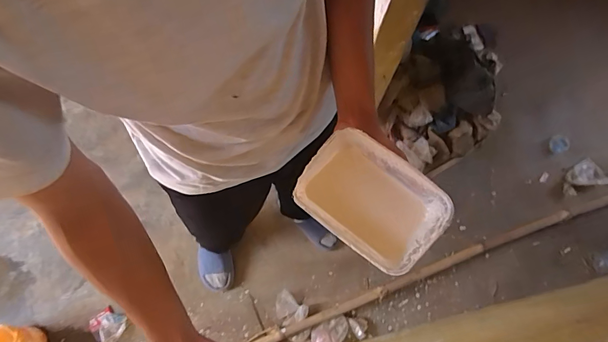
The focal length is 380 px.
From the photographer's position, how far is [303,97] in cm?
47.8

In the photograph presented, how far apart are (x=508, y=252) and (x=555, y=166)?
1.402ft

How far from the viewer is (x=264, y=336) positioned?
128.4cm

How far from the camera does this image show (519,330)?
3.083 ft

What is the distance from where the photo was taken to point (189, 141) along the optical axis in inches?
18.14

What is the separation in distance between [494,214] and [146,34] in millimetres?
1471

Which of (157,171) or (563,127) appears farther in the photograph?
(563,127)

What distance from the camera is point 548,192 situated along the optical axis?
146.7 centimetres

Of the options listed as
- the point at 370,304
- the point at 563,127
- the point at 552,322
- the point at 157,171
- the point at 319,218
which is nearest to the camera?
the point at 319,218

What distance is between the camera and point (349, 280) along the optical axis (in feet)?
4.499

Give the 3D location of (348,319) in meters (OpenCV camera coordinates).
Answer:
(0.153, 0.513, 1.305)

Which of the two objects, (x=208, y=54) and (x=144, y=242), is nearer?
(x=208, y=54)

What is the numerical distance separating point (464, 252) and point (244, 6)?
1.262 metres

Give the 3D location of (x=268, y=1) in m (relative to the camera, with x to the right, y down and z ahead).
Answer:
(-0.031, -0.148, 0.330)

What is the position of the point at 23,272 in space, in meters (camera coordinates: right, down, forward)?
(-0.968, 0.350, 1.304)

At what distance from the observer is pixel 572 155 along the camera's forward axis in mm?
1538

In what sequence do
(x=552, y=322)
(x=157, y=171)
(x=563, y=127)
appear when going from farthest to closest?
(x=563, y=127) > (x=552, y=322) > (x=157, y=171)

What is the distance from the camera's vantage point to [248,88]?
42.1cm

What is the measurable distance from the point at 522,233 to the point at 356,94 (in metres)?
1.242

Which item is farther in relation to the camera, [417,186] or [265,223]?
[265,223]

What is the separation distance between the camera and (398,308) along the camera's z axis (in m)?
1.332

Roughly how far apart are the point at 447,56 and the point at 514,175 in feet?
1.811

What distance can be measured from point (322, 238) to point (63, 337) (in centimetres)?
91.6
